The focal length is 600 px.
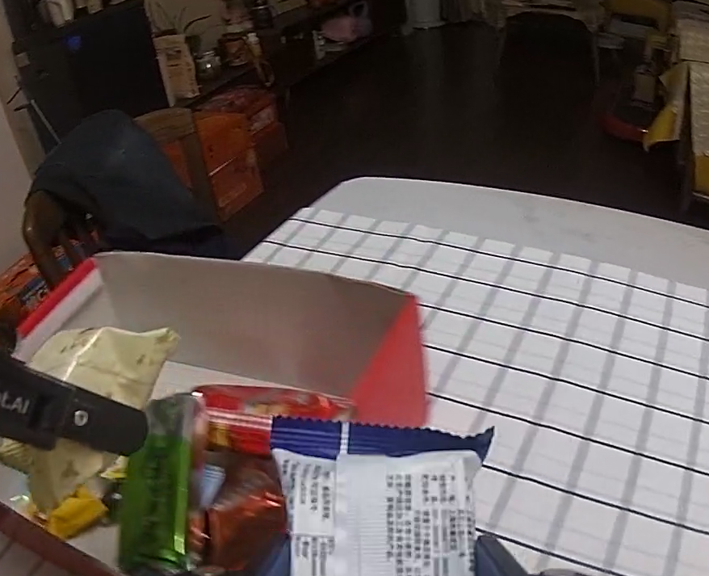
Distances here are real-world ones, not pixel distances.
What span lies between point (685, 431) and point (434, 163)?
2.113 metres

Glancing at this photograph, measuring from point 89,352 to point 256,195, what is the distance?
86.53 inches

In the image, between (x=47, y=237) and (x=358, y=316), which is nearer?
(x=358, y=316)

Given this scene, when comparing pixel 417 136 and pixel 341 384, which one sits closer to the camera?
pixel 341 384

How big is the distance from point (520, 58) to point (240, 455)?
3.732 meters

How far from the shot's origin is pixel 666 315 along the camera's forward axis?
1.566 ft

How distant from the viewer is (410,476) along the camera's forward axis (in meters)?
0.146

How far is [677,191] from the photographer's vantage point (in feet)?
6.629

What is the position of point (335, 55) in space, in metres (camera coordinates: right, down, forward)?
(-0.127, -1.448, 3.535)

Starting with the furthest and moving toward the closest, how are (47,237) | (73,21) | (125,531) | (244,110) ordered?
(244,110) > (73,21) > (47,237) > (125,531)

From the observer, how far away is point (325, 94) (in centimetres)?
330.8

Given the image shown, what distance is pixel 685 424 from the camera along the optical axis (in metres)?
0.381

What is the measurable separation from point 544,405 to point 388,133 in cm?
241.4

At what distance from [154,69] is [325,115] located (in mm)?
984

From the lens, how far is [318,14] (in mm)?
3395

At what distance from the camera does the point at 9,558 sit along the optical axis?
0.359m

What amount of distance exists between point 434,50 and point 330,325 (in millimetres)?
3863

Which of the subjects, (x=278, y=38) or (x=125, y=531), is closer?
(x=125, y=531)

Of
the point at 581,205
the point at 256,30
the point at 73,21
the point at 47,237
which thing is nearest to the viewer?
the point at 581,205

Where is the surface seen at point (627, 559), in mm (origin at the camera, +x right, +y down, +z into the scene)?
(165, 157, 307)

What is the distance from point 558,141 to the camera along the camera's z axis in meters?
2.462

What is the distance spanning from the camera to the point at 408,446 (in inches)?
6.04

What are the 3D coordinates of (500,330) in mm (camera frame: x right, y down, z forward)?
(120, 33, 486)
